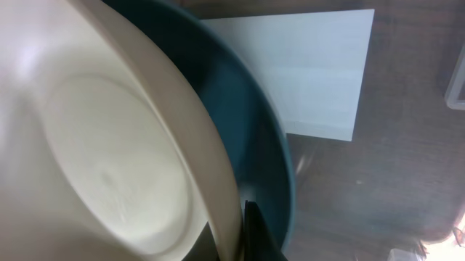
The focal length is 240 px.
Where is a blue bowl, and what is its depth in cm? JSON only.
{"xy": [270, 167], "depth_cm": 17.2}
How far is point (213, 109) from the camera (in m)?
0.169
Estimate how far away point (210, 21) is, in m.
0.153
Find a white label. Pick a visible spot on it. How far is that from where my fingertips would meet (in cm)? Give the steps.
Where the fingertips would meet: at (229, 215), depth ≈ 9.5 cm
White label: at (305, 72), depth ≈ 14.1 cm
Ahead = object depth - fingertip depth = 14.1 - 9.5 = 4.6 cm
Right of the fingertips ≈ 4.5 cm
Down from the fingertips ≈ -6.9 cm
Total distance = √(ahead² + right² + down²) = √(4.6² + 4.5² + (-6.9)²) = 9.4 cm
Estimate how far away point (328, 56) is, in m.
0.133
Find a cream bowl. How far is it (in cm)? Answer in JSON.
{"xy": [110, 146], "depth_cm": 13.3}
